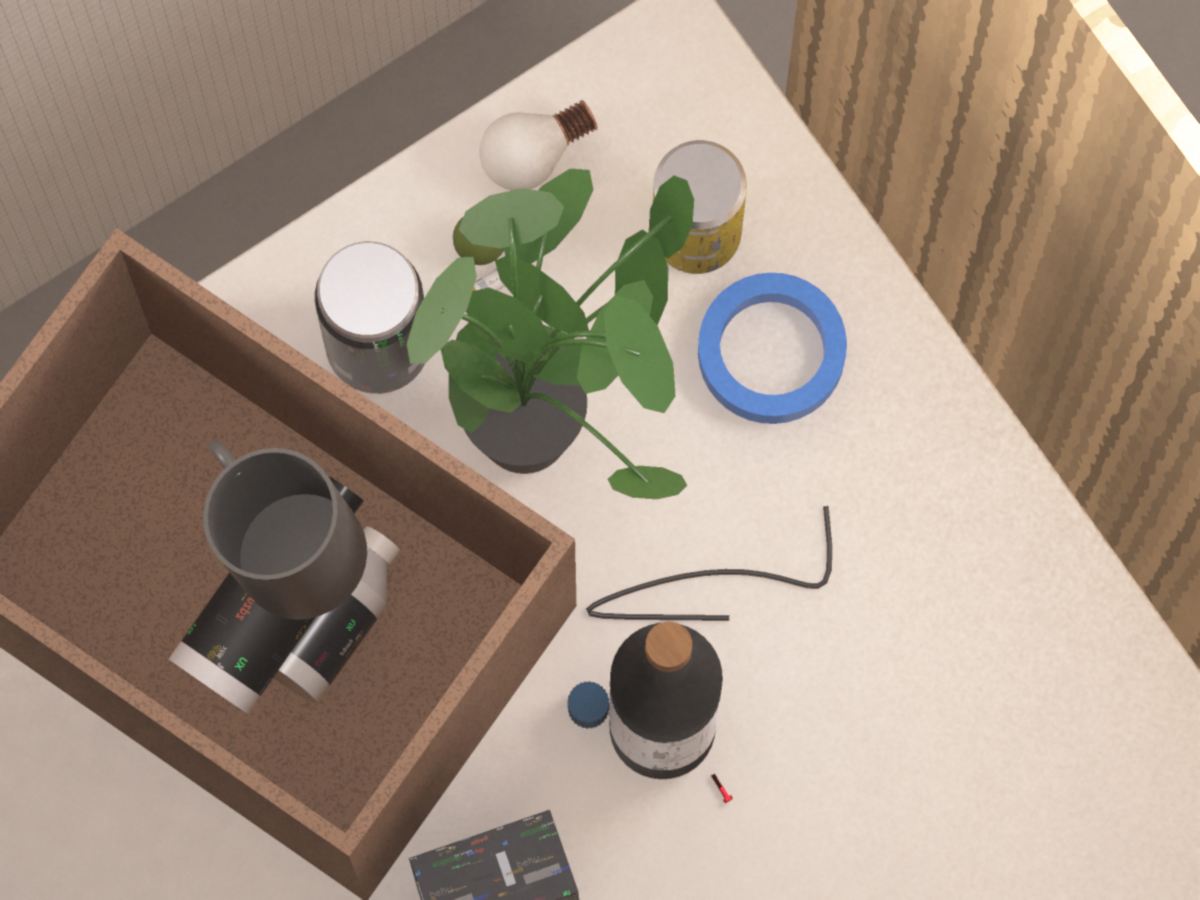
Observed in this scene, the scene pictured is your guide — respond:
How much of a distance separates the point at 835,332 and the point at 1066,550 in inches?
9.00

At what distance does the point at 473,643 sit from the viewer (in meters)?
3.148

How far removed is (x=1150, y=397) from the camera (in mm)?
3321

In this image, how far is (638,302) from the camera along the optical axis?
2.894 meters

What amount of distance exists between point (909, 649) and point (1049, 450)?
1.960 feet

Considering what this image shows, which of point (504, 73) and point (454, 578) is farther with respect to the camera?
point (504, 73)

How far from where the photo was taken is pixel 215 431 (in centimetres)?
318.6

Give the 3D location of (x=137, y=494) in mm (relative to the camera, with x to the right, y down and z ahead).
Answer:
(-333, 32, 3174)

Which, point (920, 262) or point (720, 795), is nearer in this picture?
point (720, 795)

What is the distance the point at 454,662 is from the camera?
3.145m

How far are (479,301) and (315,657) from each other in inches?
12.25

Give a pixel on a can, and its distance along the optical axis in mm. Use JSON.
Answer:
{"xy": [712, 203], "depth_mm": 3102}

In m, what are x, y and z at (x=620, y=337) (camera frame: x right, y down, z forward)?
(0.013, -0.073, 2.868)

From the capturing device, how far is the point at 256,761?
10.262 feet

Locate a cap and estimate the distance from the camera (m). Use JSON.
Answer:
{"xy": [588, 704], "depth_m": 3.115}

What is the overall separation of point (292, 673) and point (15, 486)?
241mm

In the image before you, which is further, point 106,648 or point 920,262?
point 920,262

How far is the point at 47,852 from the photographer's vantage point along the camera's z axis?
10.221 ft

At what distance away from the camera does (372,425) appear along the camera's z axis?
2.979 metres
